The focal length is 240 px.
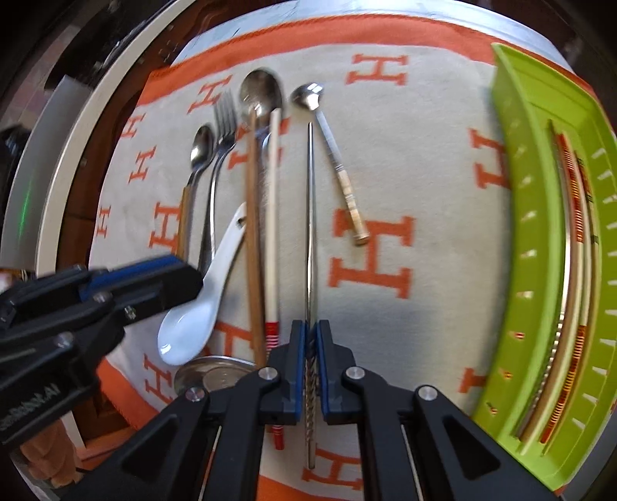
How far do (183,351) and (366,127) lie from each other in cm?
17.9

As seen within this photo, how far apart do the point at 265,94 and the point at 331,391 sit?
0.180 metres

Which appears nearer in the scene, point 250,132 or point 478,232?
point 478,232

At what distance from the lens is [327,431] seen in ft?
0.383

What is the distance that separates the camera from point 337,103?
13.3 centimetres

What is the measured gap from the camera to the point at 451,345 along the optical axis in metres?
0.102

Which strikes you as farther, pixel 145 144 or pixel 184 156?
pixel 145 144

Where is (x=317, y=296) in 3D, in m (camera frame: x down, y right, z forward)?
(0.017, 0.005, 0.127)

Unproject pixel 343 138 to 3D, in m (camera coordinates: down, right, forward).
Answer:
(-0.079, 0.021, 0.130)

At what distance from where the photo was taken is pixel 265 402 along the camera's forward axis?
0.202 feet

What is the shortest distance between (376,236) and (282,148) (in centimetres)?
8.5

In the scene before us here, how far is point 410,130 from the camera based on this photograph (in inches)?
4.62

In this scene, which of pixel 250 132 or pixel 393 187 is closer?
pixel 393 187

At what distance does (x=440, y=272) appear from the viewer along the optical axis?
0.354 feet

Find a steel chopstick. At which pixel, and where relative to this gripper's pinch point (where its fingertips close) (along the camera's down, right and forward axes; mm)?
(311, 216), offset (-64, 0, 1)

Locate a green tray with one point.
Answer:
(540, 231)

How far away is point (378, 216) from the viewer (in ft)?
0.395

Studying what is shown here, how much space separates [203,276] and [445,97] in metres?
0.212

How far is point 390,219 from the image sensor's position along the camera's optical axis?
11.8 cm
